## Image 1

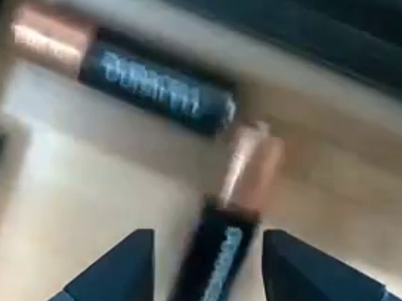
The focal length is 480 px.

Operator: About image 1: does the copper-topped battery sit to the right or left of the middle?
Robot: left
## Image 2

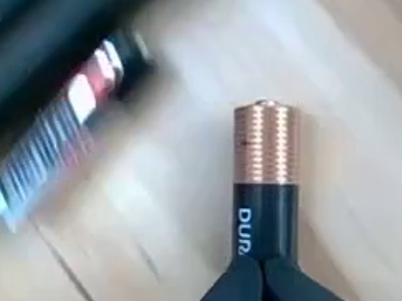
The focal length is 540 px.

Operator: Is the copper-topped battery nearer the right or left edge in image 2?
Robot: right
